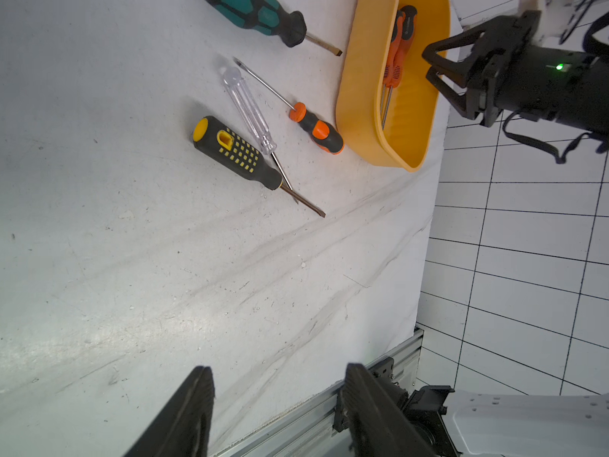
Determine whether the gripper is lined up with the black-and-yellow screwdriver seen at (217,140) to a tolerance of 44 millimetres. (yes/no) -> no
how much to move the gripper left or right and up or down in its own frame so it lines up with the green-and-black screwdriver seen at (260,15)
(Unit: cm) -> 0.9 centimetres to the left, 13.9 centimetres up
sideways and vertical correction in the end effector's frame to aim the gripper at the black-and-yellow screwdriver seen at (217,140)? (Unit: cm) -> 4.1 centimetres to the left, 5.7 centimetres up
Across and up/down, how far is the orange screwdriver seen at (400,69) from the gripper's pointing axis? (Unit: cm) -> 18.8 centimetres to the right, 11.5 centimetres up
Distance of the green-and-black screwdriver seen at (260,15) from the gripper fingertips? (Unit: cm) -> 23.8 centimetres
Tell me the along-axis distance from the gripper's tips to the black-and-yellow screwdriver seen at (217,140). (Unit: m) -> 0.140 metres
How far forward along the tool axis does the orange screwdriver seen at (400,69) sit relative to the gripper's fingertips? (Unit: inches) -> 14.6 inches
